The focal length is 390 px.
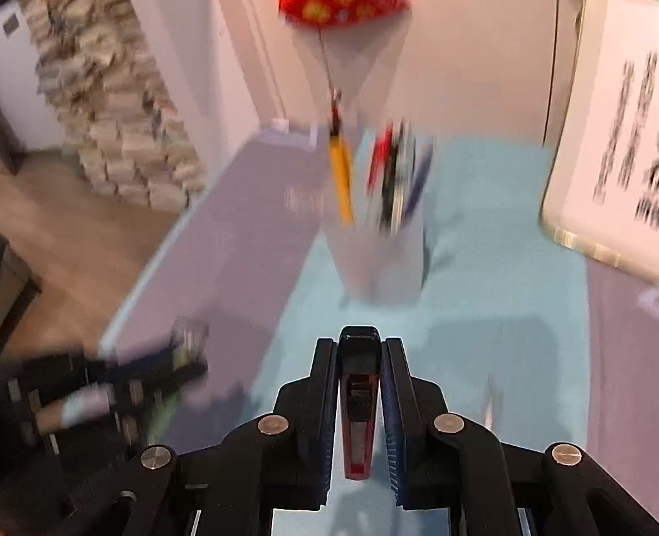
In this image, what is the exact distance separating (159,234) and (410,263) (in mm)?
1219

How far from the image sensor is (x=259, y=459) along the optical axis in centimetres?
6.7

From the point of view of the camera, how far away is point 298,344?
0.307 m

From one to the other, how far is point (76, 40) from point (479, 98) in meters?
1.152

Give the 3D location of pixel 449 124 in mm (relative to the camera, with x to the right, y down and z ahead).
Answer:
(216, -259, 643)

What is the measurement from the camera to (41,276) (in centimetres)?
133.6

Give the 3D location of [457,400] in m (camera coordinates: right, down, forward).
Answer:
(0.088, 0.094, 0.251)

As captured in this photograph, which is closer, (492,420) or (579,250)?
(492,420)

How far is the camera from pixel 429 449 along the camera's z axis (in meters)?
0.072

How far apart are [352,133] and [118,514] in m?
0.483

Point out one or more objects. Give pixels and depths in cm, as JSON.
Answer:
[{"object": "red pen", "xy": [359, 418], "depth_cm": 12.6}]

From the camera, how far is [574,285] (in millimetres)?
279

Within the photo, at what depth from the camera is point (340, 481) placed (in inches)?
9.15

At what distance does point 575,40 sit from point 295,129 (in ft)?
1.477

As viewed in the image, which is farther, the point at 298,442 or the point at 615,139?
the point at 615,139

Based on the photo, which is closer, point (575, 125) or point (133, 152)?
point (575, 125)

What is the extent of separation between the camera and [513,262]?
0.309 meters

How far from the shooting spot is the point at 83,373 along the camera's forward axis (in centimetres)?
17.7
